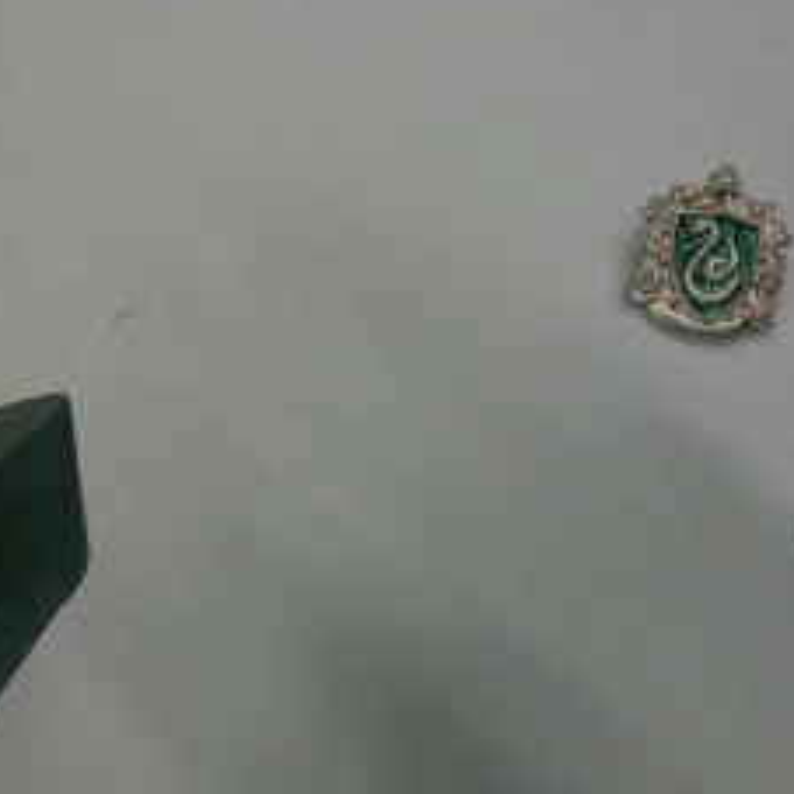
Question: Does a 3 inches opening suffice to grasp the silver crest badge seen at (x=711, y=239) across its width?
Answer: yes

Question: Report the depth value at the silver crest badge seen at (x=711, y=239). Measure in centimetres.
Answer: 16.5 centimetres

